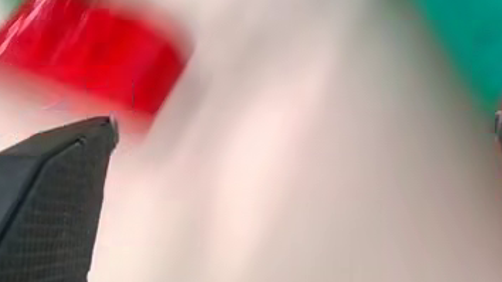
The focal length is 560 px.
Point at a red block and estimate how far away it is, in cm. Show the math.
Pixel: (90, 46)
Edge pixels: (9, 19), (179, 75)
Apparent span = √((179 − 9)² + (75 − 19)²) = 179 px
Actual span ≈ 5.6 cm
Depth = focal length × actual span ÷ apparent span = 560 × 5.6 ÷ 179 = 17.5 cm
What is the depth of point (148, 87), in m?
0.17
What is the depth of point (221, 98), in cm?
18.8
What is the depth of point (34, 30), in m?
0.17
